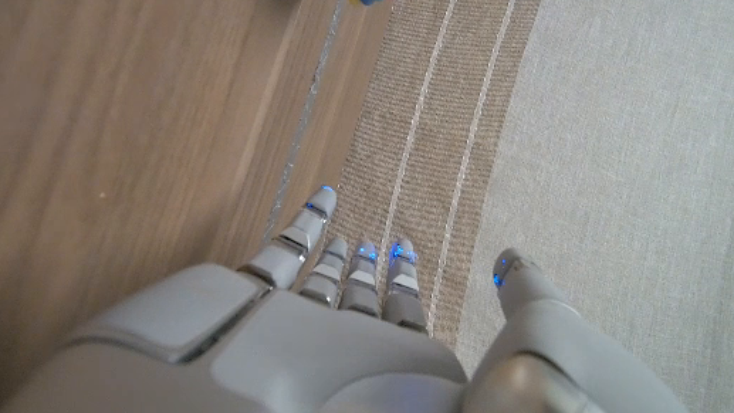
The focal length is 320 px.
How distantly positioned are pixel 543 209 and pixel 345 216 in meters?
0.36

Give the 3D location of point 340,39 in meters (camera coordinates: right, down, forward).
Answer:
(-0.026, -0.156, 0.341)

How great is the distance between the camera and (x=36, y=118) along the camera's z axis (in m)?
0.09

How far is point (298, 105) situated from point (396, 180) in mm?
310

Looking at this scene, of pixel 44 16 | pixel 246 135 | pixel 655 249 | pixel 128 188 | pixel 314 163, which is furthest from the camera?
pixel 655 249

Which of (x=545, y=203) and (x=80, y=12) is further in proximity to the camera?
(x=545, y=203)

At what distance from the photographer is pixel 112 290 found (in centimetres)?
13.5

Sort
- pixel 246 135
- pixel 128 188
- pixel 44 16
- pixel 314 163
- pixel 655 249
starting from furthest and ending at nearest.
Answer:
1. pixel 655 249
2. pixel 314 163
3. pixel 246 135
4. pixel 128 188
5. pixel 44 16

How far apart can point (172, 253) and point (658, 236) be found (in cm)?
74.7

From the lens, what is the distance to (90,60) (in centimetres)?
10.4

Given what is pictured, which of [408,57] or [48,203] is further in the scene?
[408,57]

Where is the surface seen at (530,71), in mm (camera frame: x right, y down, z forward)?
(310, -234, 603)

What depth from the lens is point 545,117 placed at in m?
0.59

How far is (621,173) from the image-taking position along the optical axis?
57.1cm

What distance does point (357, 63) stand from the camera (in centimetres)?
44.4

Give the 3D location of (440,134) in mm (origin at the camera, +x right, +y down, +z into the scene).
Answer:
(136, -120, 582)

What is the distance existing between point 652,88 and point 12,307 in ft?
2.82

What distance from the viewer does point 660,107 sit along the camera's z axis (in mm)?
592

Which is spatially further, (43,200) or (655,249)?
(655,249)

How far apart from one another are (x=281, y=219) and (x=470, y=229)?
0.36 metres

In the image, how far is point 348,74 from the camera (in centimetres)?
41.6

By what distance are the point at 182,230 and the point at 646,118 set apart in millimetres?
775

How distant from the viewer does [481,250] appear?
1.795 feet
